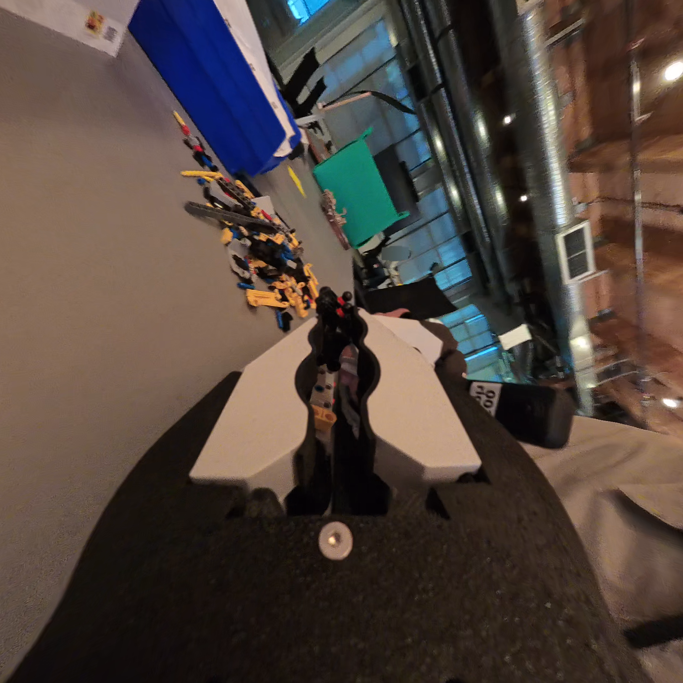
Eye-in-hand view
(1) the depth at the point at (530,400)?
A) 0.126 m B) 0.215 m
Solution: B) 0.215 m
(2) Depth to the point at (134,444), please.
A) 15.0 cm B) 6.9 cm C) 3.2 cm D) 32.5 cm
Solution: A) 15.0 cm
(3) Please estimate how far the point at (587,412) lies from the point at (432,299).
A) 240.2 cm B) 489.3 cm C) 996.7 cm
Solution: B) 489.3 cm
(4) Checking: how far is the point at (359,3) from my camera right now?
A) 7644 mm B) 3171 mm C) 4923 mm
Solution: C) 4923 mm
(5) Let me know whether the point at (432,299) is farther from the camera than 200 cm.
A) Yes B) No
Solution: B) No
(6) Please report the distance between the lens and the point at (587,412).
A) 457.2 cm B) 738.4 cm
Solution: A) 457.2 cm
